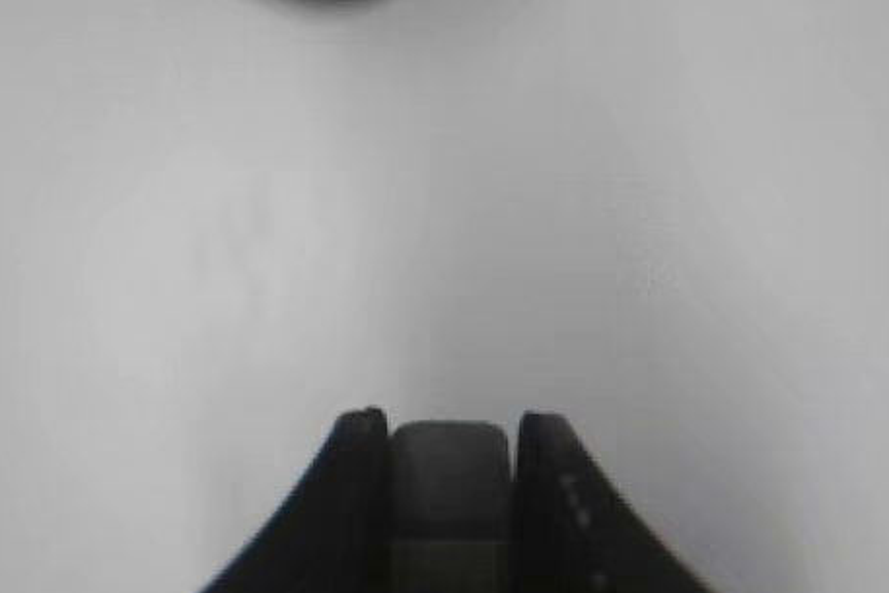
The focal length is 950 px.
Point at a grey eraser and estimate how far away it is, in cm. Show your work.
Pixel: (450, 508)
Opposite edges: (392, 574), (507, 577)
Apparent size = sqrt((507 - 392)^2 + (577 - 574)^2) = 115 px
Real size ≈ 1.3 cm
Distance = focal length * real size / apparent size = 950 * 1.3 / 115 = 10.7 cm
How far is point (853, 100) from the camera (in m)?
0.23
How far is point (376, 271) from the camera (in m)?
0.22
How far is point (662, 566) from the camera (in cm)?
8.4
